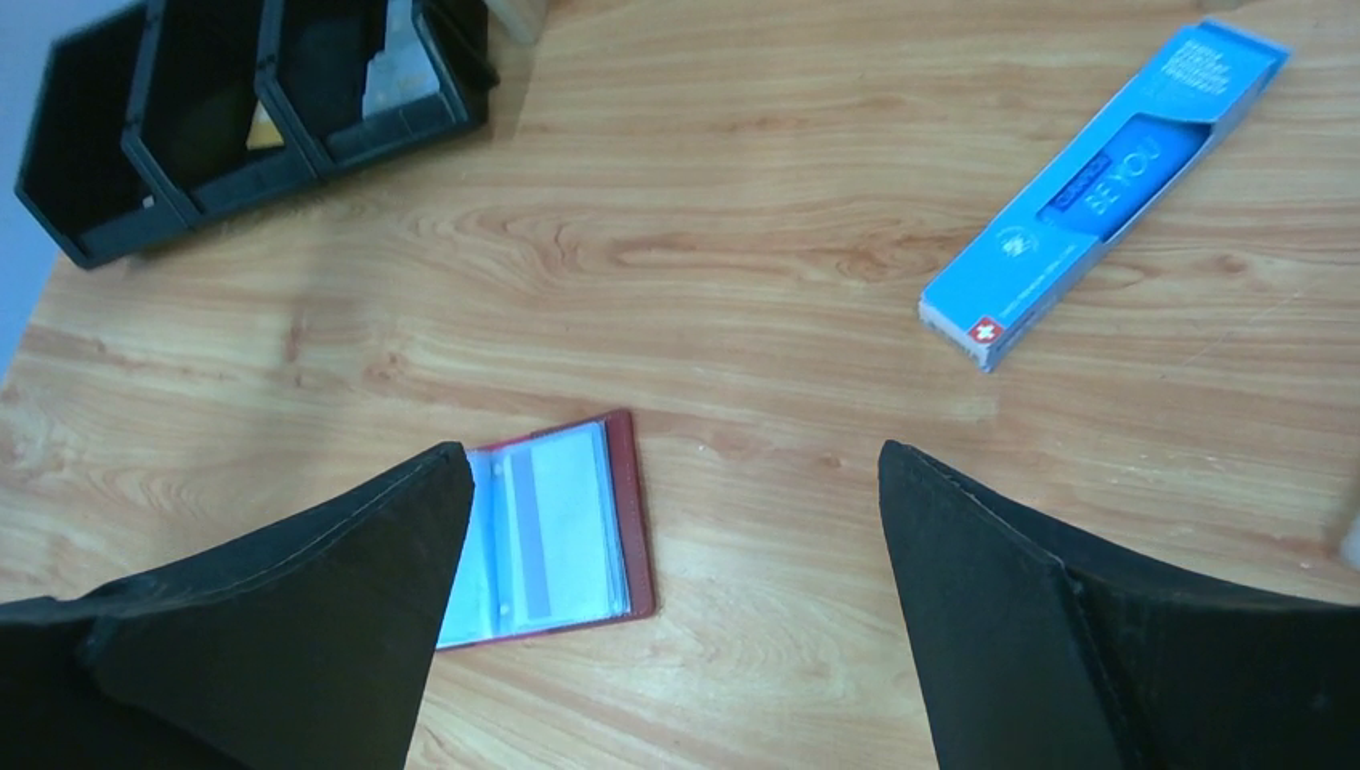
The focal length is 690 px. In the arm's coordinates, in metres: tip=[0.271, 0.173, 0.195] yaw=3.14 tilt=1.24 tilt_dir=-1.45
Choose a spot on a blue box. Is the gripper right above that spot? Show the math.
Blue box: pixel (1182, 103)
Spot straight below the gripper: (804, 546)
Offset right in the image: about 0.173 m
Offset up in the image: about 0.165 m
Image right, in the arm's axes = (cos(yaw), sin(yaw)) = (cos(3.14), sin(3.14)) = (-1.000, 0.002)
Image up, in the arm's axes = (-sin(yaw), cos(yaw)) = (-0.002, -1.000)
Move = offset right * image right + offset up * image up = 0.173 * (-1.000, 0.002) + 0.165 * (-0.002, -1.000) = (-0.173, -0.165) m
New position = tip + move = (0.271, 0.173) + (-0.173, -0.165) = (0.098, 0.008) m
Length of the move = sqrt((-0.173)^2 + (-0.165)^2) = 0.239 m
Lined up (within 0.02 m)? 0.239 >= 0.02, so no
